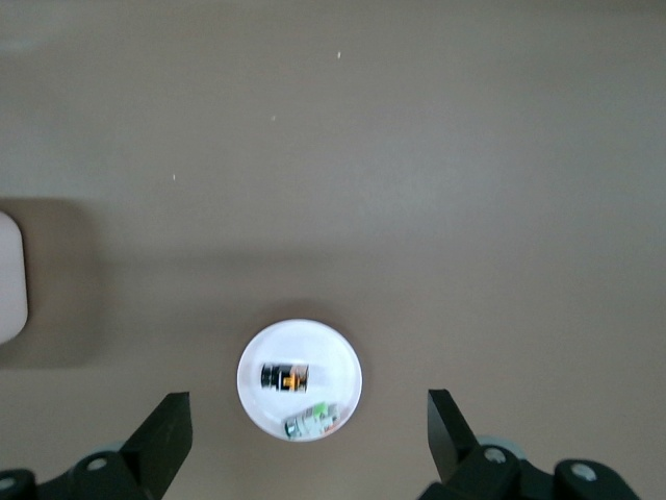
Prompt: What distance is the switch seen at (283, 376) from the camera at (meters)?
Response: 0.589

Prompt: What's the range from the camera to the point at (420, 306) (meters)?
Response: 0.602

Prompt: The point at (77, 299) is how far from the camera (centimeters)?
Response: 60.1

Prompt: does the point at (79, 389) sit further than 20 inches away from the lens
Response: yes

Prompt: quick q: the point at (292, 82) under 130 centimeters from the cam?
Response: yes

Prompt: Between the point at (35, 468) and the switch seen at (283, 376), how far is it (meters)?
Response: 0.422

